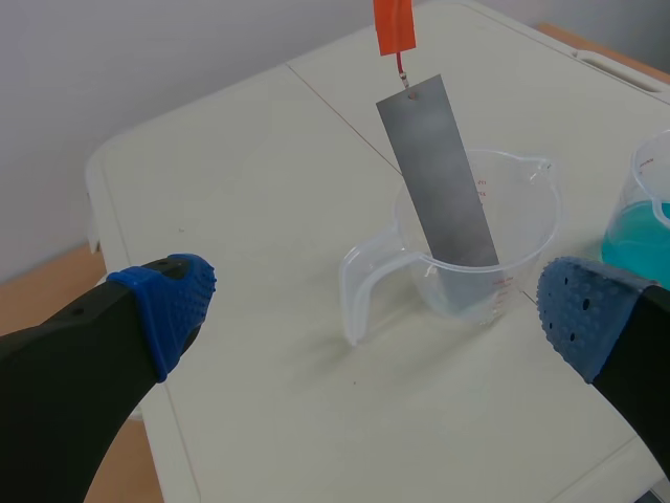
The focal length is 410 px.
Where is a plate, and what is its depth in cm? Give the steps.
Location: (439, 194)
Opposite edges: (408, 189), (470, 168)
Size in pixels = sqrt((470 - 408)^2 + (189 - 168)^2) = 65 px
Physical size: about 4.3 cm
Depth = focal length * physical size / size in pixels = 410 * 4.3 / 65 = 27.1 cm
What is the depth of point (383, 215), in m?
0.355
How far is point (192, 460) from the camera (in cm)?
25.5
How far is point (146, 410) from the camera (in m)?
0.277
